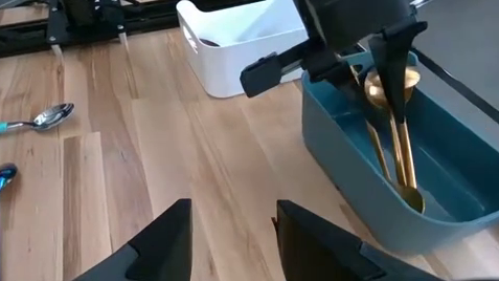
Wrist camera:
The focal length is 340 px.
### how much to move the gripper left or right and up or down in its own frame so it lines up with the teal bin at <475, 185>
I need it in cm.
Go 25.1 centimetres right and 8.9 centimetres down.

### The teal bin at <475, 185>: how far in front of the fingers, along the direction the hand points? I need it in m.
0.200 metres more.

